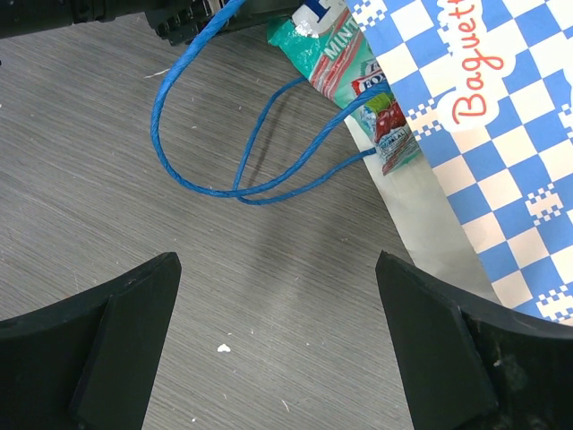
[request] Next: the surface at (127, 294) or the surface at (33, 75), which is closer to the camera?
[reply] surface at (127, 294)
[request] what is distance between the surface at (249, 329) and the surface at (128, 402)
I need it in inches.
[reply] 7.1
[request] In this picture, how far from the camera is the surface at (34, 285), in inches?
[reply] 12.2
[request] What's the z-distance of the surface at (249, 329) from the camera, in inches?
[reply] 11.0
[request] Need the closer of the surface at (457, 167) and the surface at (337, 365) to the camera.
[reply] surface at (457, 167)
[request] The surface at (33, 75) from the surface at (127, 294), distance, in inches?
[reply] 13.0
[request] Camera-to-surface at (128, 402) range, in inches?
[reply] 4.0
